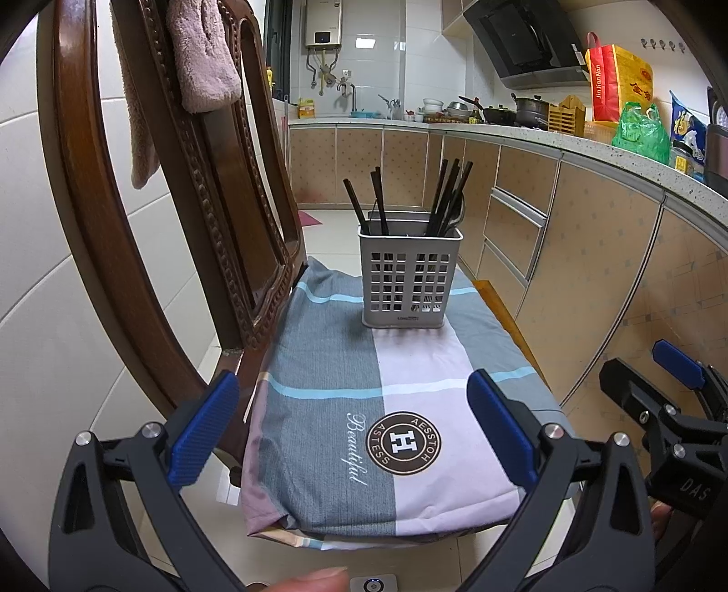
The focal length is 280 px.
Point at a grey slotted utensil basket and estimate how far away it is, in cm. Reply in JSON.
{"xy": [408, 268], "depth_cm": 38.6}
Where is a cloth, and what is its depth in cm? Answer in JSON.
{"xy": [335, 379], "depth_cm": 36.0}
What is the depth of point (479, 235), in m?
1.245
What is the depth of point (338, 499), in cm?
22.3
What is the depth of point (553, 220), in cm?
69.2
